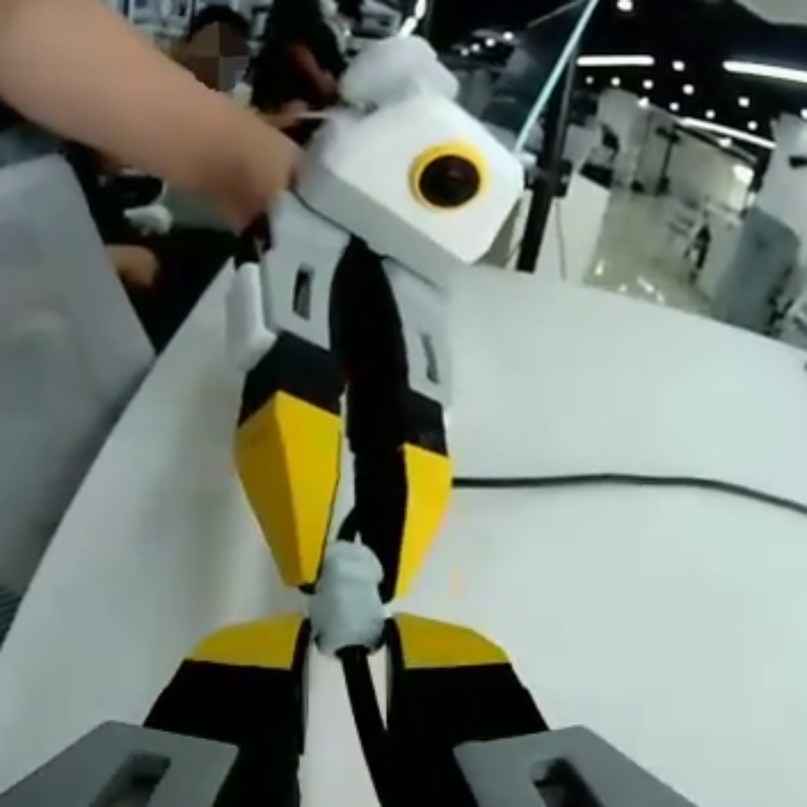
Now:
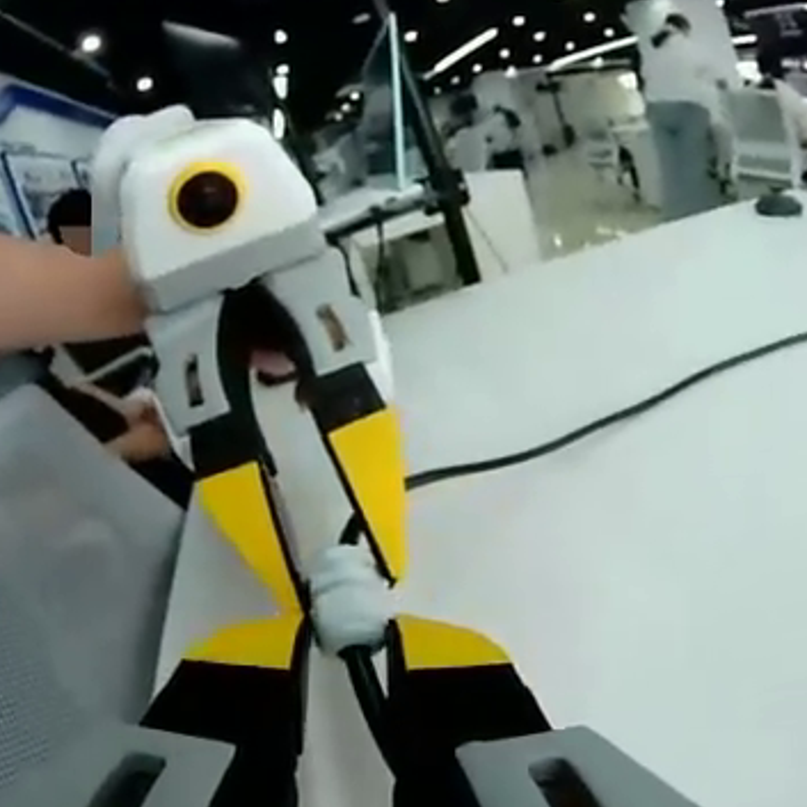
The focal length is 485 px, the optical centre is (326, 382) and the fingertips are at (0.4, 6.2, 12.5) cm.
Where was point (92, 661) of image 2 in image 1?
out of view
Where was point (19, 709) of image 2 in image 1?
out of view
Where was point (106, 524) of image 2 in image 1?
[67, 325]
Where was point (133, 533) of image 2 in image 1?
[92, 351]
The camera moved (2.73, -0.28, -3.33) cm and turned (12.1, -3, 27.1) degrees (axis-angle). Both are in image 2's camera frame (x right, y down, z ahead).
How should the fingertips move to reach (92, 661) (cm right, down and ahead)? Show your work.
In image 1: out of view, so can't triangulate
Depth ≈ 22.5 cm
Right of the camera ≈ -13.7 cm
Down from the camera ≈ 16.4 cm
From the fingertips = (right, down, depth) - fingertips = (-13.7, 16.4, 22.5) - (0.4, 6.2, 12.5) = (-14.1, 10.2, 10.0) cm
Would closing now pinch that exact spot? no
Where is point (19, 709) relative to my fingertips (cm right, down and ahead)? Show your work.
In image 1: out of view, so can't triangulate
Depth ≈ 16.9 cm
Right of the camera ≈ -15.9 cm
Down from the camera ≈ 16.9 cm
From the fingertips = (right, down, depth) - fingertips = (-15.9, 16.9, 16.9) - (0.4, 6.2, 12.5) = (-16.3, 10.7, 4.4) cm
Would closing now pinch that exact spot? no
